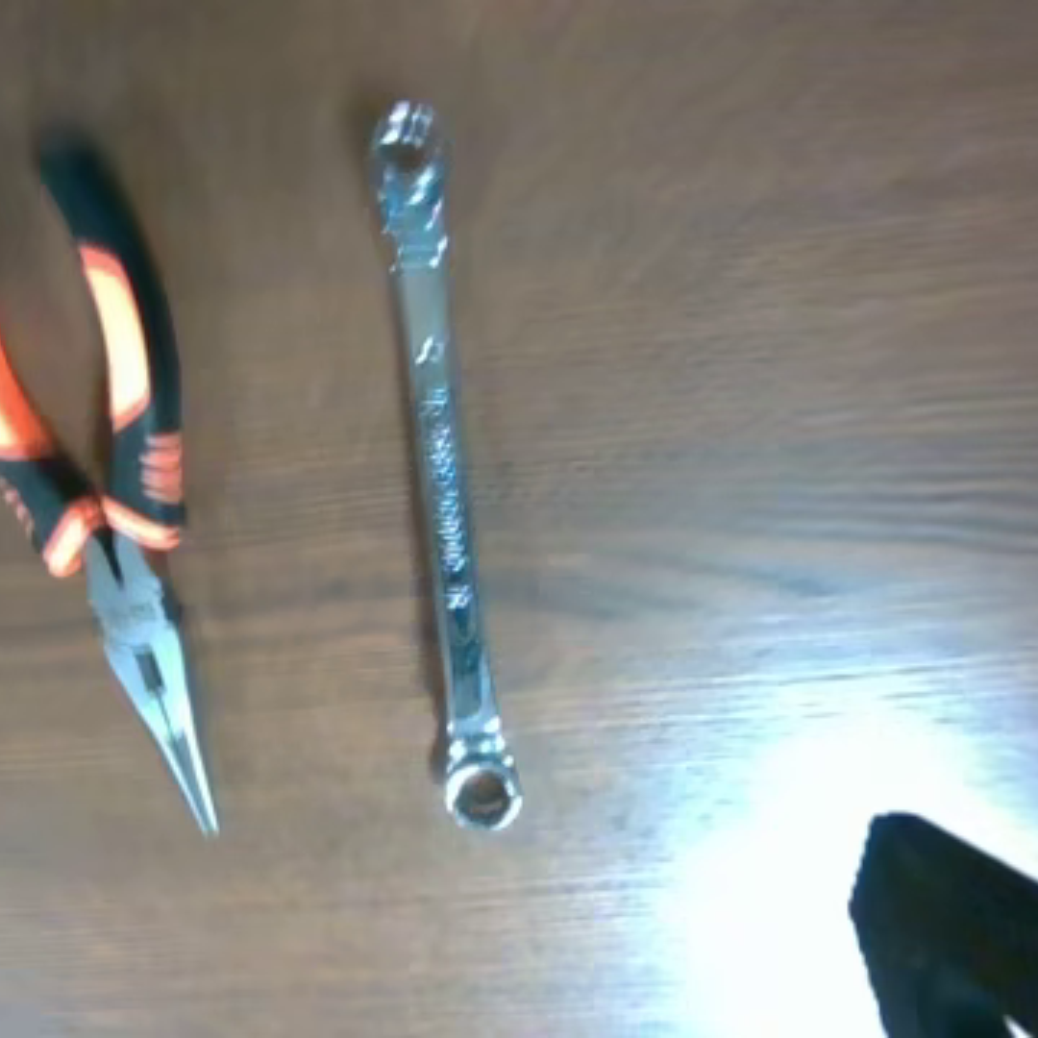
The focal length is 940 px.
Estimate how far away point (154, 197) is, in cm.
21.4
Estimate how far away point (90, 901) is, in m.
0.25
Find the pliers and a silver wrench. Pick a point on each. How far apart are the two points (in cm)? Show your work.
Pliers: at (93, 529), depth ≈ 21.8 cm
Silver wrench: at (482, 794), depth ≈ 24.0 cm
Difference across the image ≈ 11.5 cm
Depth difference = 24.0 - 21.8 = 2.2 cm
Straight-line distance = √(difference across the image² + depth difference²) = √(11.5² + 2.2²) = 11.7 cm
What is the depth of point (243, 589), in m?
0.23
